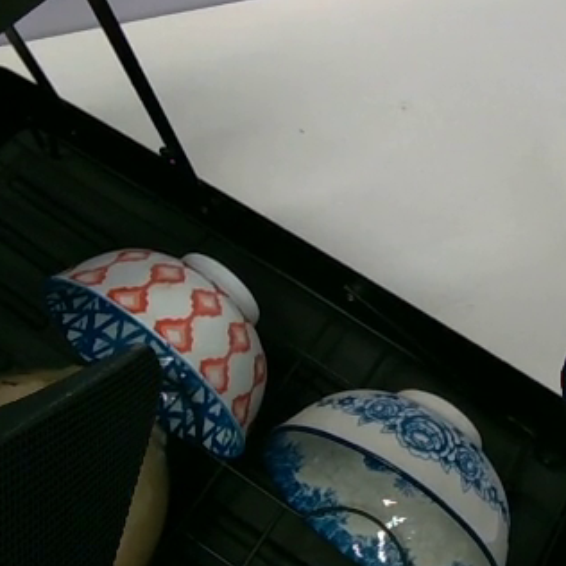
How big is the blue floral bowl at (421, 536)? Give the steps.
Physical size ~ 9.7 cm
Edge pixels: (307, 408), (504, 563)
Size in pixels = sqrt((504 - 307)**2 + (563 - 408)**2) = 251 px
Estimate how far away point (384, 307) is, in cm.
35.8
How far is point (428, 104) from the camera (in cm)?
54.4
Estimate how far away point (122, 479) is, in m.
0.128
